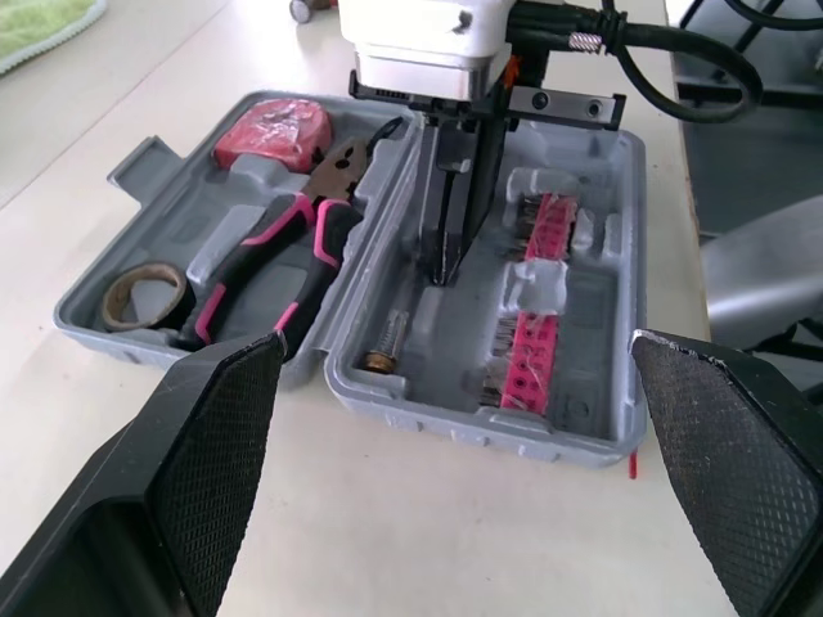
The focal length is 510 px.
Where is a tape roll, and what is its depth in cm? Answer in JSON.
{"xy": [175, 311], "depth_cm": 23.0}
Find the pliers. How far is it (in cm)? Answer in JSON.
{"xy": [324, 202], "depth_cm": 26.1}
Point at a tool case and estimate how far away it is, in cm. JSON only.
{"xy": [201, 206], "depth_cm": 28.3}
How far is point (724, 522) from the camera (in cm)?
7.1
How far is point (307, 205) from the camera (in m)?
0.266
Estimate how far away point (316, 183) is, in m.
0.278
